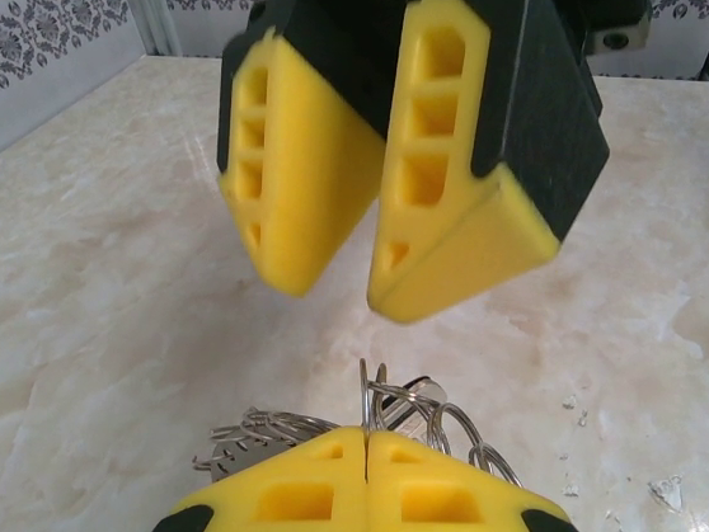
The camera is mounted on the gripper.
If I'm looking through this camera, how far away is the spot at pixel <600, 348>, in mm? The depth is 281 millimetres.
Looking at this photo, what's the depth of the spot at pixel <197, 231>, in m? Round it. The spot at pixel <197, 231> sits about 0.39 metres away.
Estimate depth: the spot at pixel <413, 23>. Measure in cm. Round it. Depth: 9 centimetres.
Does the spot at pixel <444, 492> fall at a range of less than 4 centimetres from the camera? No
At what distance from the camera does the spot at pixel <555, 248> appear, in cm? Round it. It's roughly 10 centimetres from the lens.
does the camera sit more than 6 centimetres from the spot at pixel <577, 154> Yes
